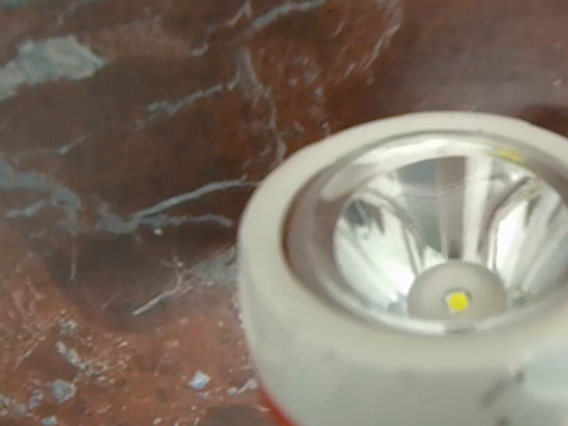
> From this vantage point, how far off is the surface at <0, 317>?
5.6 in
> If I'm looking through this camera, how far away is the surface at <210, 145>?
4.8 in
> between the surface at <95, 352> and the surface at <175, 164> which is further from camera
the surface at <95, 352>
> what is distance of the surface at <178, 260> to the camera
5.3 in
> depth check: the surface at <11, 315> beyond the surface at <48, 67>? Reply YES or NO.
YES
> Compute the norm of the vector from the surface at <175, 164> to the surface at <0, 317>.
2.0 in
